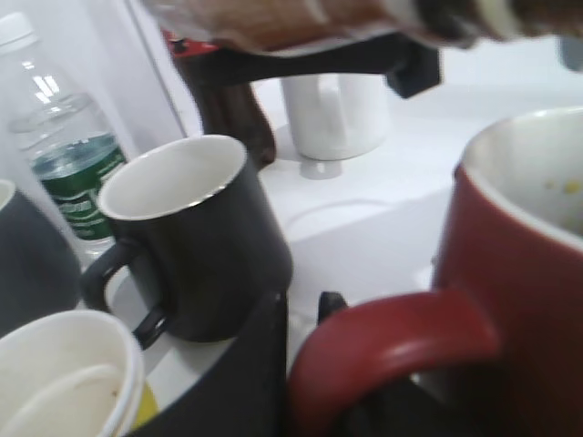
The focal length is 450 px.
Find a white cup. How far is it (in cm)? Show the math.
Position in the image: (339, 113)
Endpoints: (290, 120), (389, 112)
Size in pixels = √((389 - 290)² + (120 - 112)²) = 99 px
True size ≈ 7.7 cm
Depth = focal length · true size / size in pixels = 450 · 7.7 / 99 = 35.0 cm
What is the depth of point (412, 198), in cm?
29.2
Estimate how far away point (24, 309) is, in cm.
25.4
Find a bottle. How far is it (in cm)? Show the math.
Position in the image: (59, 129)
Endpoints: (22, 154), (97, 105)
Size in pixels = √((97 - 22)² + (154 - 105)²) = 90 px
True size ≈ 5.3 cm
Depth = focal length · true size / size in pixels = 450 · 5.3 / 90 = 26.5 cm
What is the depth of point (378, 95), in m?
0.33
